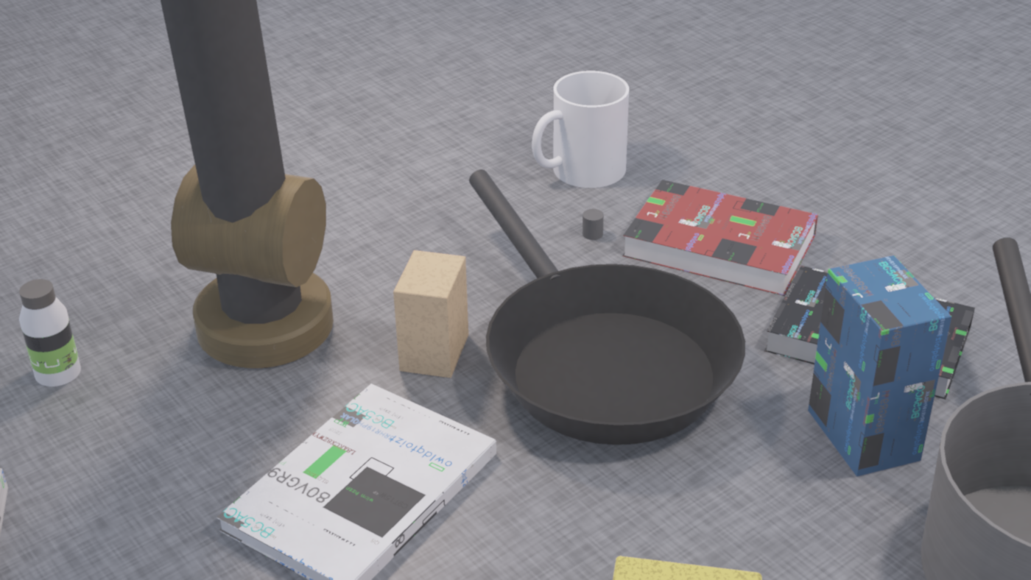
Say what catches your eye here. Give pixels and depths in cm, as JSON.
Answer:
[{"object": "box", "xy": [431, 313], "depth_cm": 130.8}, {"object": "book", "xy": [721, 236], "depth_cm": 148.7}]

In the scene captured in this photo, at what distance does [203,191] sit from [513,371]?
33.0cm

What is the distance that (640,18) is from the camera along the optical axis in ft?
6.46

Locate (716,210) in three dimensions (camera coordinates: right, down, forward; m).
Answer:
(0.214, -0.085, 1.526)

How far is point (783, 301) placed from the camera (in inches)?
55.04

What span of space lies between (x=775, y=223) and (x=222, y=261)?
0.58 m

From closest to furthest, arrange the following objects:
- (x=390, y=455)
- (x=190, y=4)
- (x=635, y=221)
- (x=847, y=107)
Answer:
(x=190, y=4)
(x=390, y=455)
(x=635, y=221)
(x=847, y=107)

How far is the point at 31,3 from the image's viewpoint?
2.03 m

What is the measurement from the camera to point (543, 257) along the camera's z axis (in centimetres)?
142.3

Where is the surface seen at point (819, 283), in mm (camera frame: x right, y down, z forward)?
(303, -7, 1422)

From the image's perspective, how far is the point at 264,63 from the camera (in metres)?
1.23

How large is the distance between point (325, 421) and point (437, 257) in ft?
0.61

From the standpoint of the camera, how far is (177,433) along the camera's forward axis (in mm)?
1291

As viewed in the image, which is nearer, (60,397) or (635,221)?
(60,397)

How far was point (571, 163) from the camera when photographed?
160.6 centimetres

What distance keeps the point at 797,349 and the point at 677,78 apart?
0.57 meters

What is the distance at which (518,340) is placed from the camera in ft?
4.51

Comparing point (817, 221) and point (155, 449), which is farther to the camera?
point (817, 221)
